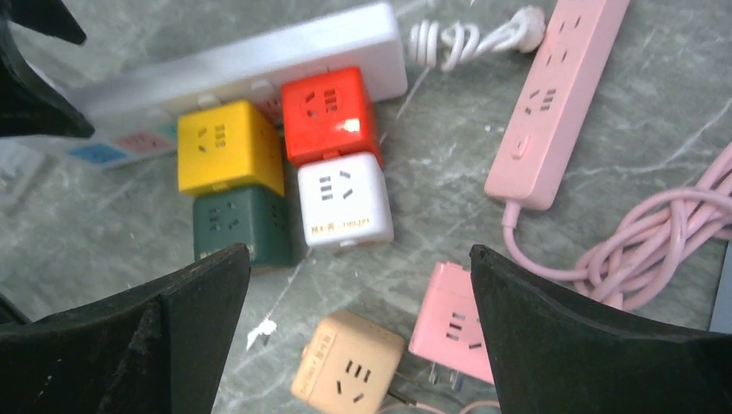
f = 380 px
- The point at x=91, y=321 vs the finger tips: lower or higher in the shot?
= lower
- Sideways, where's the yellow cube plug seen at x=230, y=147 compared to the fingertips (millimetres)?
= left 96
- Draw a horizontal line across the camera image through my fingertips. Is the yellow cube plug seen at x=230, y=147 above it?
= yes
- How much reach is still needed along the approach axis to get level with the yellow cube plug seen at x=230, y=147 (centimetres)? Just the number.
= 11.9
